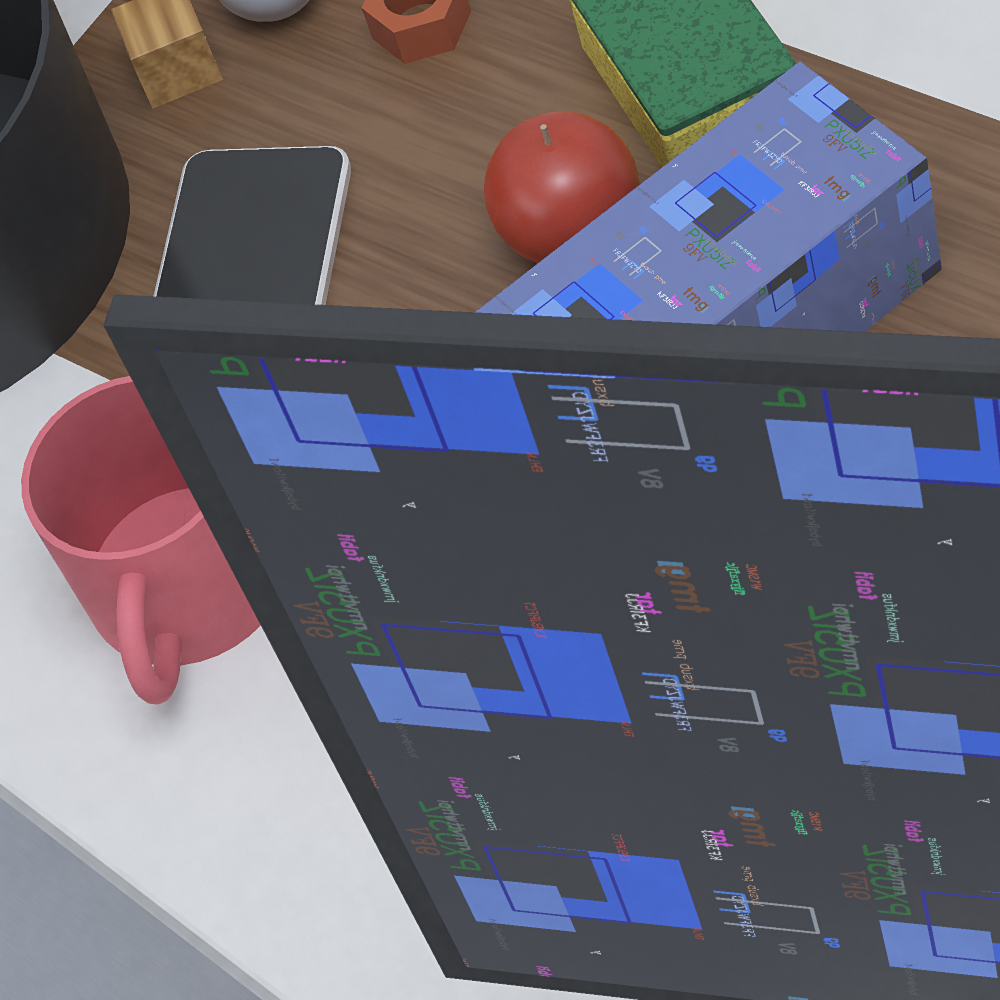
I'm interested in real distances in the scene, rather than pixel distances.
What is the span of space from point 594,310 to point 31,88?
24.1cm

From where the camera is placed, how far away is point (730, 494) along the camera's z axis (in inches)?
24.43

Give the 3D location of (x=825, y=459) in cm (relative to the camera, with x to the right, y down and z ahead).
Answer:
(6.5, -0.8, 60.2)

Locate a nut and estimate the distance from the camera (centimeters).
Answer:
(416, 28), 127.2 centimeters

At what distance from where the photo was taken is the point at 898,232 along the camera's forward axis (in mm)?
1133

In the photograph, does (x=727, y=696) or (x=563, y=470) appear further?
(x=727, y=696)

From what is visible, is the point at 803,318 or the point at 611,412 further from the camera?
the point at 803,318

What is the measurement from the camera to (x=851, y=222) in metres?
1.108

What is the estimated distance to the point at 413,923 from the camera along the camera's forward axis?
106.3 centimetres

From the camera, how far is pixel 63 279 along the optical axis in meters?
1.222

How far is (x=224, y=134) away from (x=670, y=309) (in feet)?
0.902

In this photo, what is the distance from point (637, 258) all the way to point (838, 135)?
90 mm

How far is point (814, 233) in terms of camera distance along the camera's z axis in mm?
1104

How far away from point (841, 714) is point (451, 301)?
545 mm

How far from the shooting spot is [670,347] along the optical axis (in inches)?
22.94

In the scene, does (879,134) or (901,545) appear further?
(879,134)

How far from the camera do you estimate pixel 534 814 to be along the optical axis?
2.536 ft

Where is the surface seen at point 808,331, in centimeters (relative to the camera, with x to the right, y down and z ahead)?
(5.9, -3.2, 57.8)
